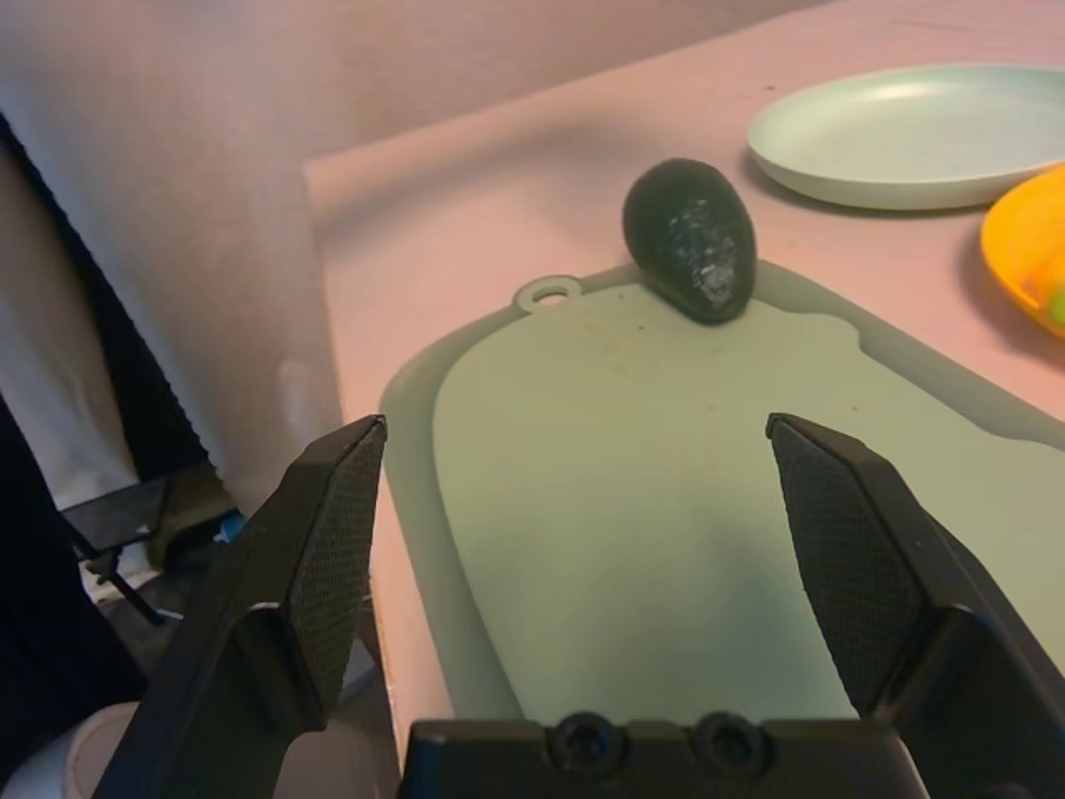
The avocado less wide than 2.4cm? no
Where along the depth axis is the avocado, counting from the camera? approximately 30.6cm
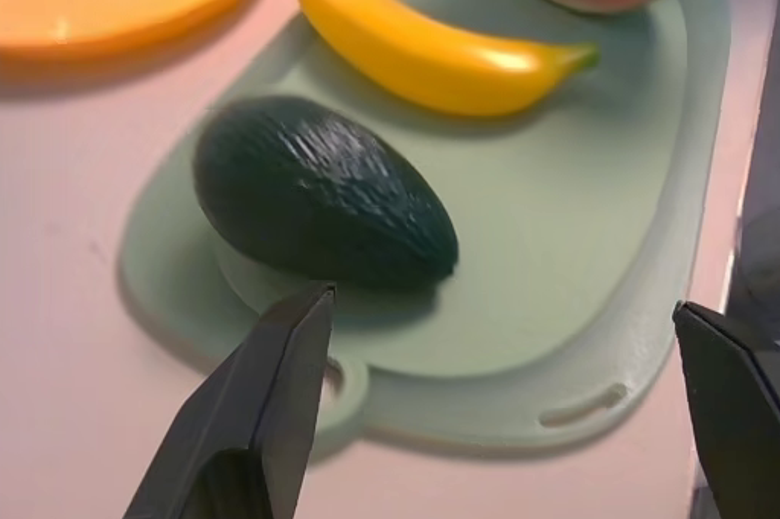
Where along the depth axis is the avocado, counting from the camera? approximately 17.8cm
